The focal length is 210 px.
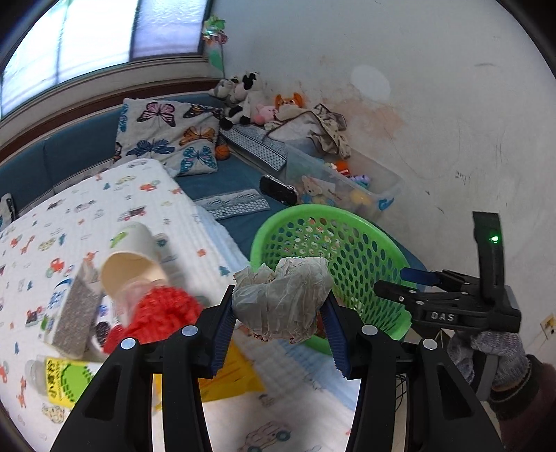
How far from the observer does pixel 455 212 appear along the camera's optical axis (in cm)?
62.8

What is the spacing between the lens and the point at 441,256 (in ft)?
2.392

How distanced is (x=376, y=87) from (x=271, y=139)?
56.2cm

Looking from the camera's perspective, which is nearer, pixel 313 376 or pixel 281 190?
pixel 313 376

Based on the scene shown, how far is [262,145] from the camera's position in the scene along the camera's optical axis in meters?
1.000

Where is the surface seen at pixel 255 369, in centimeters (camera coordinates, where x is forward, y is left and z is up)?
(18.5, 2.1, -13.3)

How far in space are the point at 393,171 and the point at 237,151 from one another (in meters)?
0.832

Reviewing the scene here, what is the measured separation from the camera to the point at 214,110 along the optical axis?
3.500ft

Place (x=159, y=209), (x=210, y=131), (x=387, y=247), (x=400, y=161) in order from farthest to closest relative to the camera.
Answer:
(x=210, y=131) → (x=400, y=161) → (x=387, y=247) → (x=159, y=209)

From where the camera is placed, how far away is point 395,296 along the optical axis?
18.5 cm

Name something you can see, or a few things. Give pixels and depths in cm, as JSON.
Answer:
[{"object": "white tablecloth", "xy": [104, 205], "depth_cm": 30.7}, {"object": "white crumpled paper wad", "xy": [281, 298], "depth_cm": 10.1}]

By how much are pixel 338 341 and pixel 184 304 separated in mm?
128

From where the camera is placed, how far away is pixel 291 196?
0.862 m

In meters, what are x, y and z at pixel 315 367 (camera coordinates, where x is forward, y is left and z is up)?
(0.193, -0.040, -0.138)

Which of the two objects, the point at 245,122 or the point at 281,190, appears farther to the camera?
the point at 245,122

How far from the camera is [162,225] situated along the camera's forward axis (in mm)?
301

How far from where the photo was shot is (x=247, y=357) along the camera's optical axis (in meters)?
0.192

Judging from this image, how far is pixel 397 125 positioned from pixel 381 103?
11.4cm
